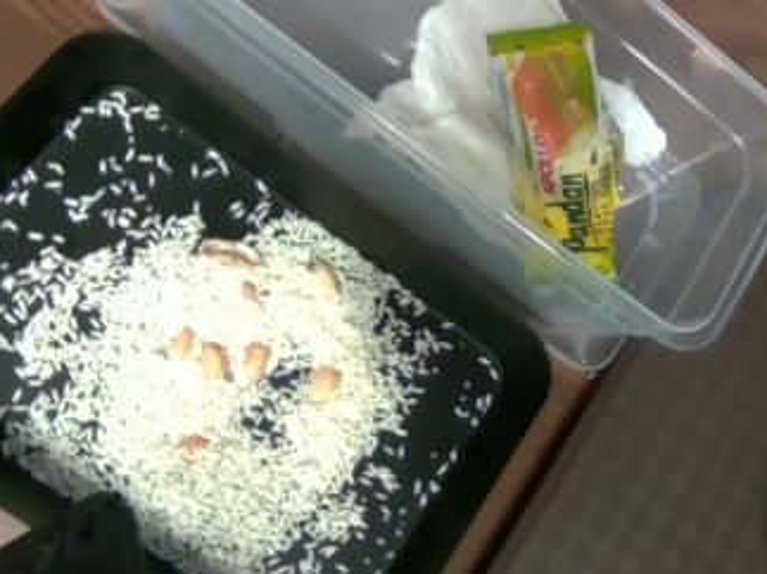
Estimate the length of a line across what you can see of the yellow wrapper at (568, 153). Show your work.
Real span ≈ 5.4 cm
Edges: (514, 163), (620, 145)
Span in pixels = √((620 − 514)² + (163 − 145)²) = 108 px
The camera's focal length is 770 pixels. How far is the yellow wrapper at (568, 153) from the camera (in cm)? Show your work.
Depth = focal length × real span / span in pixels = 770 × 5.4 / 108 = 38.5 cm
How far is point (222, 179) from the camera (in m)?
0.383
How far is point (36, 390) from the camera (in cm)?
34.0
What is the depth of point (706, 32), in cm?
49.2
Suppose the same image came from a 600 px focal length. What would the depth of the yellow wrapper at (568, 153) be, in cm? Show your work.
Depth = focal length × real span / span in pixels = 600 × 5.4 / 108 = 30.0 cm
